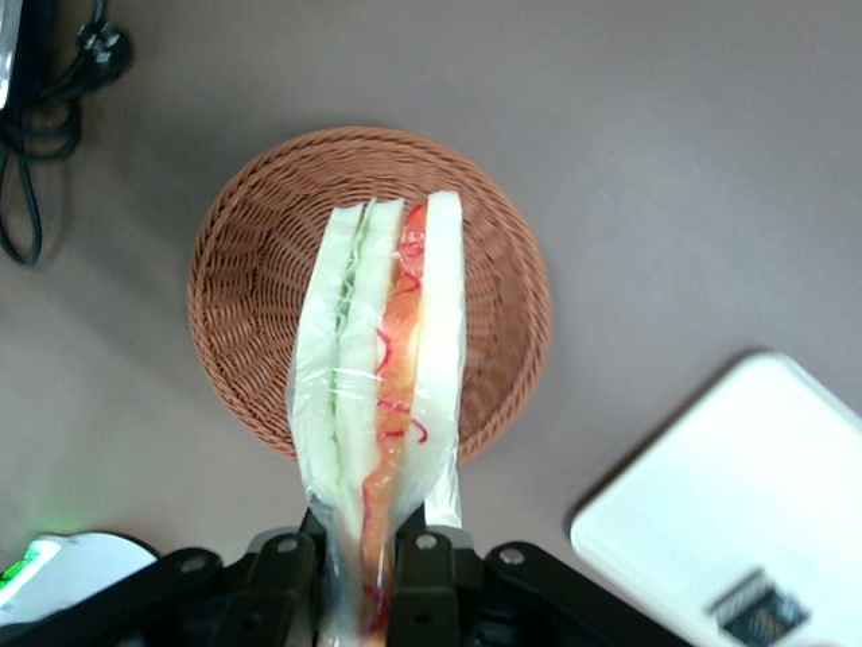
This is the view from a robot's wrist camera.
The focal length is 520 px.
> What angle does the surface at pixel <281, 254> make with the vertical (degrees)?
Roughly 88°.
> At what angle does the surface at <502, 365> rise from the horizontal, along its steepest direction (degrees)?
Roughly 62°.
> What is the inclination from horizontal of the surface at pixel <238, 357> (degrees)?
Roughly 57°.
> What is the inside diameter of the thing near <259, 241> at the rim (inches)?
Roughly 10.4 in.
